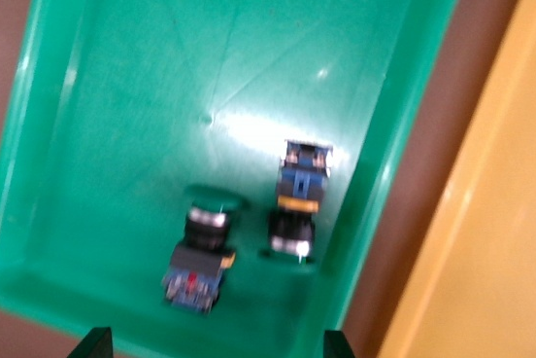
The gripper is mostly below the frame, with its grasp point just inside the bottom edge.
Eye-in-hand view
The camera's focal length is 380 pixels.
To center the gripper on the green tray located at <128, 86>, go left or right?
Left
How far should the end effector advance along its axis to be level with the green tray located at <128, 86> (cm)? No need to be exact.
11 centimetres
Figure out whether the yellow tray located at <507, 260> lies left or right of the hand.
Right
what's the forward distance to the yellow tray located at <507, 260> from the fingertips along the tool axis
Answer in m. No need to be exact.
0.08 metres
